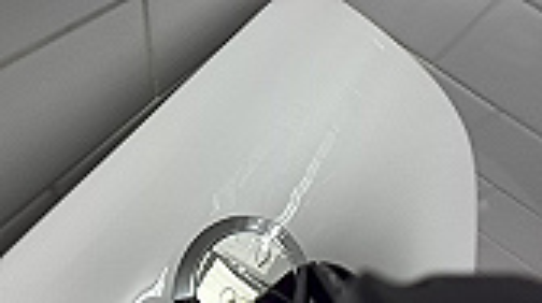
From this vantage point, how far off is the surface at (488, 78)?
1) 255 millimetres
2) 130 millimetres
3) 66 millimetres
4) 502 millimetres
1
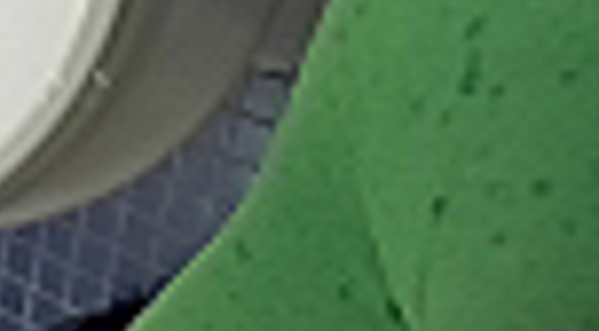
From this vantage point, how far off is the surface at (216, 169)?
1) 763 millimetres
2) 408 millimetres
1
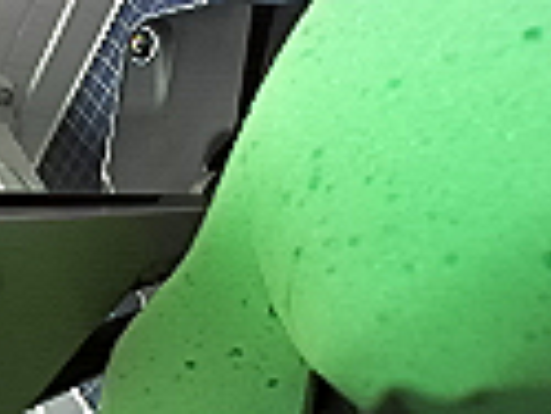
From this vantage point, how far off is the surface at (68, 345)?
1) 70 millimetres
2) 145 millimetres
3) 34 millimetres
2
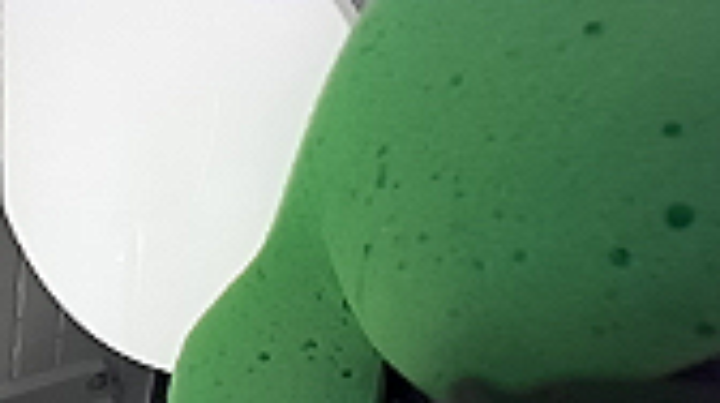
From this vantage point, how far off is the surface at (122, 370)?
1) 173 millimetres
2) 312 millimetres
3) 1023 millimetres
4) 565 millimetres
3
